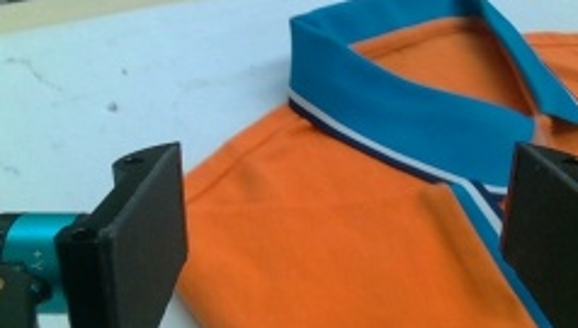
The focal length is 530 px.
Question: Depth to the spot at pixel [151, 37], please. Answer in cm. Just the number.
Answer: 31.8

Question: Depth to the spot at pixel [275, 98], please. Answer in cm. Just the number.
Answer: 28.7

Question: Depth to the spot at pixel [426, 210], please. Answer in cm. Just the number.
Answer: 23.1

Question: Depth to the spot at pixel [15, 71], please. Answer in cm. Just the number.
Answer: 27.5

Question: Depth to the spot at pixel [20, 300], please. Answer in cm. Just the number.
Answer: 6.5

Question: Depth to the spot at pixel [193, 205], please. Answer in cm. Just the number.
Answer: 21.6

